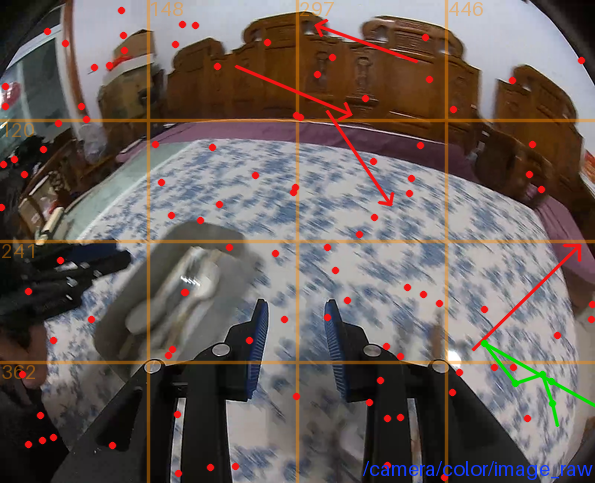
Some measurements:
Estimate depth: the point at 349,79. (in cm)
Its depth is about 87.9 cm.
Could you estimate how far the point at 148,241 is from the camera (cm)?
It's 34.2 cm away.
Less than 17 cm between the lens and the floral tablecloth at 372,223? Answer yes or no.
No
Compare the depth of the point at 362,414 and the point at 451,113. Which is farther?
Probably the point at 451,113.
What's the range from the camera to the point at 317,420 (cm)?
Around 16.6 cm.
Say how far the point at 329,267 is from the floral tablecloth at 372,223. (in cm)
Around 10.9 cm.
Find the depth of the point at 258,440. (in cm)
Estimated at 15.4 cm.
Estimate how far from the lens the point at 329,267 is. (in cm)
About 28.4 cm.
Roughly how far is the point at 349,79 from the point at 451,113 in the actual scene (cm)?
Straight line: 52.4 cm.
